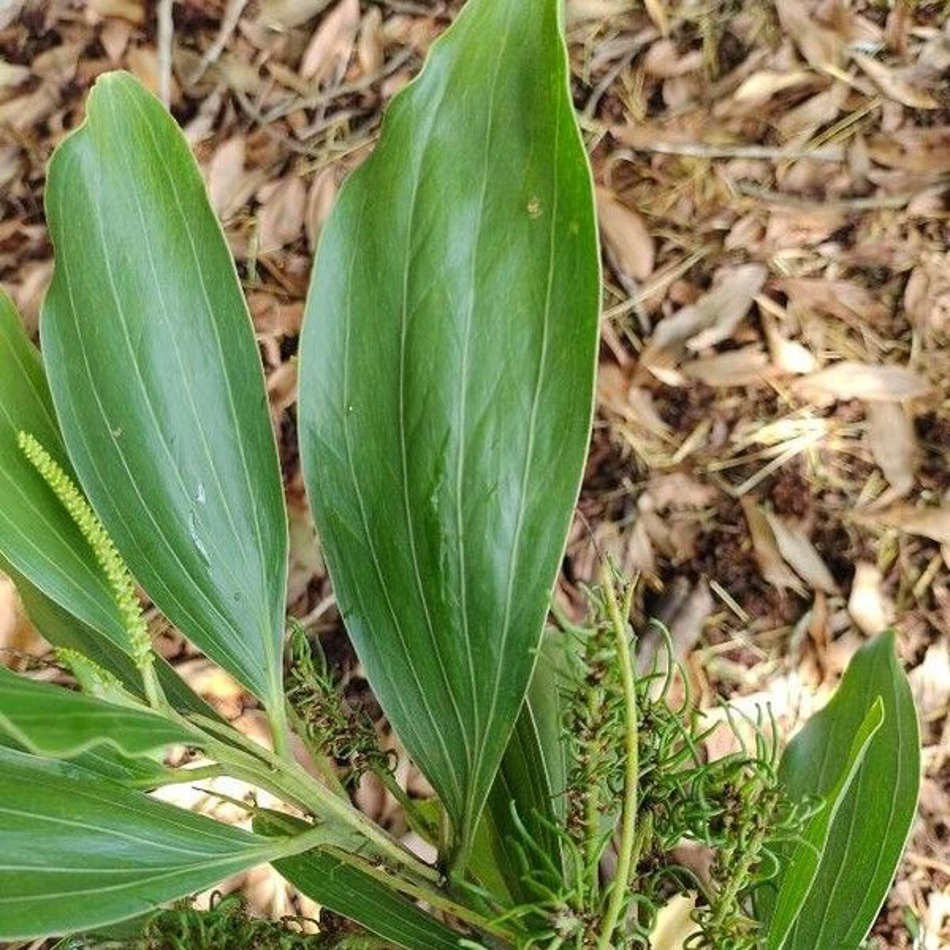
How far back is the green leaf near (165, 382) relative to the yellow-green flower spike near (95, 543), as seen by the camera in cm? Roughly is fine.
The green leaf near (165, 382) sits 10 centimetres further back.
Quick sanity check: the spot at (471, 440) more than 120 centimetres out from the camera? Yes or no?
no
Which of these is closer to the viewer: the spot at (197, 287) or the spot at (885, 425)?
The spot at (197, 287) is the nearer one.
Camera-to-spot at (917, 292) range in cm? Roughly is fine.
Somewhere near 74 centimetres.
